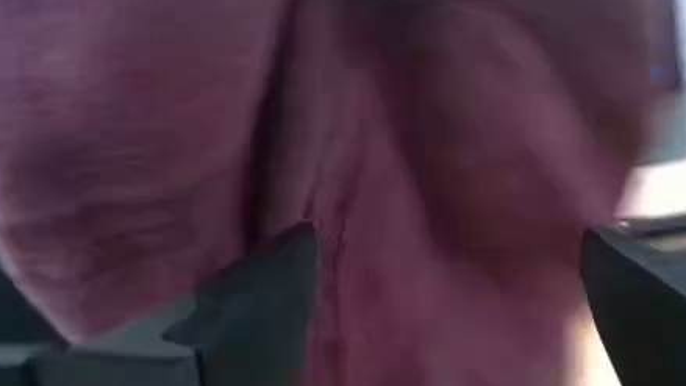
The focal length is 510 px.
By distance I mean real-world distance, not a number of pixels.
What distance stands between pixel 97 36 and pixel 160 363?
0.215 ft

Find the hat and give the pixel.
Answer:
(416, 128)

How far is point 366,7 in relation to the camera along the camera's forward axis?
0.110m

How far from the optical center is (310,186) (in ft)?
0.366

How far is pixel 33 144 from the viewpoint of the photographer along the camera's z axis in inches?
4.06

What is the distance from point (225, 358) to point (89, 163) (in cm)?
5.4

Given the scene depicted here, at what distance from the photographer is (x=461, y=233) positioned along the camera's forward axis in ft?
0.381

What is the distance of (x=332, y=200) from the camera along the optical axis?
0.112 meters

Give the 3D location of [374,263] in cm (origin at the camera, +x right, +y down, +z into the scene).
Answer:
(0.7, 1.6, 11.5)

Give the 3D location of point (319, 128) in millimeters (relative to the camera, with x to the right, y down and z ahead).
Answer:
(-5, -14, 110)

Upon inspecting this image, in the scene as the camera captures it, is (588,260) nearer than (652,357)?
No

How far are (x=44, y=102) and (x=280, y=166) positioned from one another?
45 mm

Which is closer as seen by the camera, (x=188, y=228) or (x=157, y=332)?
(x=157, y=332)

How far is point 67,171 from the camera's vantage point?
0.104 m

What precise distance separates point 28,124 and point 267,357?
6.4 centimetres

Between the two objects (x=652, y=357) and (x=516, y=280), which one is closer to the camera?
(x=652, y=357)

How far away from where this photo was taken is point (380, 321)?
4.55 inches

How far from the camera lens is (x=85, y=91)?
100 mm
